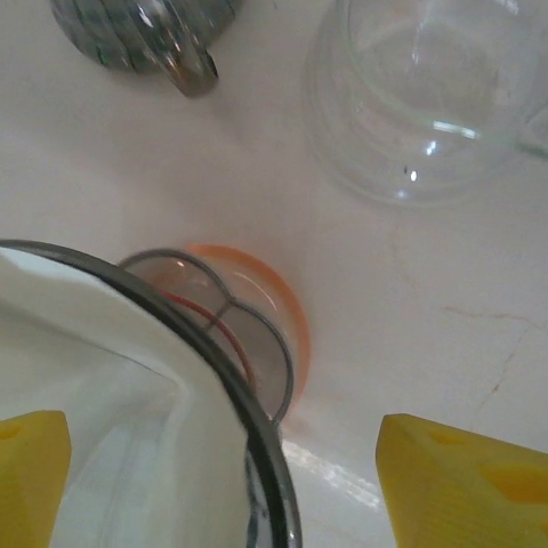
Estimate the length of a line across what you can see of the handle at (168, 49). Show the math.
Real span ≈ 1.7 cm
Endpoints: (154, 60), (192, 33)
Apparent span = √((192 - 154)² + (60 - 33)²) = 47 px
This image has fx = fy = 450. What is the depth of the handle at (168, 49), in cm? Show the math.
Distance from the camera = focal length · real span / apparent span = 450 · 1.7 / 47 = 16.3 cm
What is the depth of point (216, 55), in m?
0.23
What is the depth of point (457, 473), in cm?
6.6
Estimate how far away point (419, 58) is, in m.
0.21
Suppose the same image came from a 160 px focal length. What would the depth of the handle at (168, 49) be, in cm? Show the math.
Distance from the camera = focal length · real span / apparent span = 160 · 1.7 / 47 = 5.8 cm
